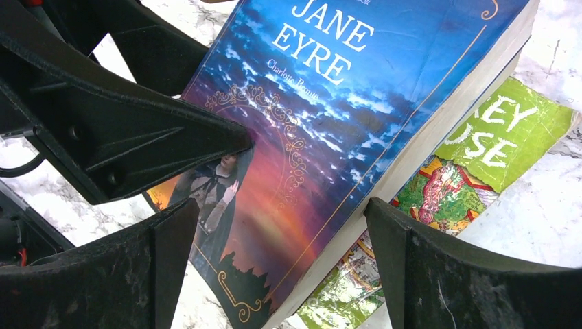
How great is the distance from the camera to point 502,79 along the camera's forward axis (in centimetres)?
15.6

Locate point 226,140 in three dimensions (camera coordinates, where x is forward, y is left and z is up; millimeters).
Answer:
(161, 36, 14)

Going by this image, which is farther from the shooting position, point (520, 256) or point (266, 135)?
point (520, 256)

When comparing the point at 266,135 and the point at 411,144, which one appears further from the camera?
the point at 266,135

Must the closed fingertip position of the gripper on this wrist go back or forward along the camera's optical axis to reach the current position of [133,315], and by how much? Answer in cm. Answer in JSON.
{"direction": "back", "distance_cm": 6.1}

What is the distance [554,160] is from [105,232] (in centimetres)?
45.3

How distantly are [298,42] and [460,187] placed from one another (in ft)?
0.39

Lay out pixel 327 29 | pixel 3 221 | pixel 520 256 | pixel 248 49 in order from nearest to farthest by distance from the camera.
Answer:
pixel 327 29
pixel 248 49
pixel 520 256
pixel 3 221

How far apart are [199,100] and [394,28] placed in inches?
4.88

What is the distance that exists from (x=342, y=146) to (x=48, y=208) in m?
0.47

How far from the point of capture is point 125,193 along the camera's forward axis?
0.504 feet

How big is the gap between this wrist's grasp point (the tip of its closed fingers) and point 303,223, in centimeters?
1.6

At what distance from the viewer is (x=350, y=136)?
142mm

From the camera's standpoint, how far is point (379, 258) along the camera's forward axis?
12.5cm

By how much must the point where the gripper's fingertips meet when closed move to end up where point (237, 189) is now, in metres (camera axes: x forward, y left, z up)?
(0.022, 0.025, 0.005)

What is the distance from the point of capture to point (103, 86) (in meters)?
0.12

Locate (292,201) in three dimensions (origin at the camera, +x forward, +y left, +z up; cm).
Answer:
(15.5, 0.1, -1.8)

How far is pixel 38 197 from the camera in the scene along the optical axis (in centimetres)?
42.9

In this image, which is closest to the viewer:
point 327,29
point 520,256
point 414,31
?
point 414,31

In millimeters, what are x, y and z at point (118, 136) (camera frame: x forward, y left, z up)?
(144, 85, 15)

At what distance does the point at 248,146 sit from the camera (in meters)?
0.17

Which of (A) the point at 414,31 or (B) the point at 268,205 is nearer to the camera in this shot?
(A) the point at 414,31

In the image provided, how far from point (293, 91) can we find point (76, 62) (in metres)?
0.10

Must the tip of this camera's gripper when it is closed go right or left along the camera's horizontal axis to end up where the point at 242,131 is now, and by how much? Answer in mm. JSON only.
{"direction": "left", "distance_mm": 21}

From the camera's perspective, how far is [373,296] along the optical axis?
18.2 cm

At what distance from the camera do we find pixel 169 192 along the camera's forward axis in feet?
0.64

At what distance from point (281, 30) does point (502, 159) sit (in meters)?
0.14
